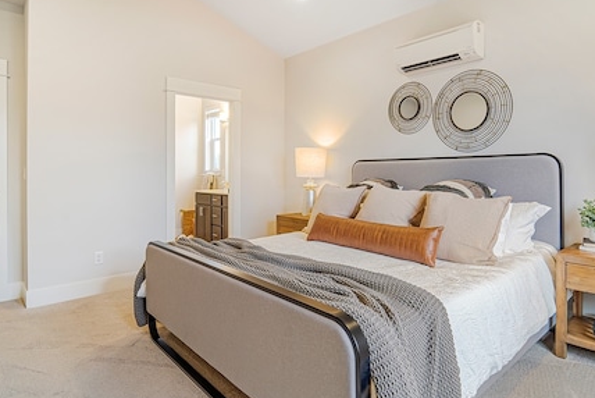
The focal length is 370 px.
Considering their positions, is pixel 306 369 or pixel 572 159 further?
pixel 572 159

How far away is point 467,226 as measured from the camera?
2.14 meters

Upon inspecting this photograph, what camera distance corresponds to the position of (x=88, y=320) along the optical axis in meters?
3.02

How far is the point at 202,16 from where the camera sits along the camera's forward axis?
411 centimetres

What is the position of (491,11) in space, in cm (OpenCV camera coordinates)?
(152, -146, 273)

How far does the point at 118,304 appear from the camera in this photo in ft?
11.1

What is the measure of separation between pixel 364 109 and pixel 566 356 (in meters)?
2.68

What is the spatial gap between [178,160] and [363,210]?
4906mm

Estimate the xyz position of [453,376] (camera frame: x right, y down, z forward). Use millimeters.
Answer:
(561, 630, 1301)

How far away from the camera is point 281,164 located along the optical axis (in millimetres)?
4856

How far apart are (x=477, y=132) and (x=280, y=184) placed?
8.54ft

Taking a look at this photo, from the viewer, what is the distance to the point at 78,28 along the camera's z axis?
347cm

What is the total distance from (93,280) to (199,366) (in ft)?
6.18

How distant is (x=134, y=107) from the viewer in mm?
3772

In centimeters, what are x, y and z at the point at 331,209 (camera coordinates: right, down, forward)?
(29, 8, 306)

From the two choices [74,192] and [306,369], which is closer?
[306,369]

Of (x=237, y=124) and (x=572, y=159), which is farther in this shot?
(x=237, y=124)

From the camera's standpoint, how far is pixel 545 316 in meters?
2.02

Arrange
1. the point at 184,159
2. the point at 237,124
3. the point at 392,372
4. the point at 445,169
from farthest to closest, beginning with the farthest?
1. the point at 184,159
2. the point at 237,124
3. the point at 445,169
4. the point at 392,372

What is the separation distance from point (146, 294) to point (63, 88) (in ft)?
6.66

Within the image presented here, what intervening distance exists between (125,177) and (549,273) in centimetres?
363

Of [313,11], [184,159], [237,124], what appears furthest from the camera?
[184,159]

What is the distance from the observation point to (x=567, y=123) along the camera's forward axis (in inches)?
94.4
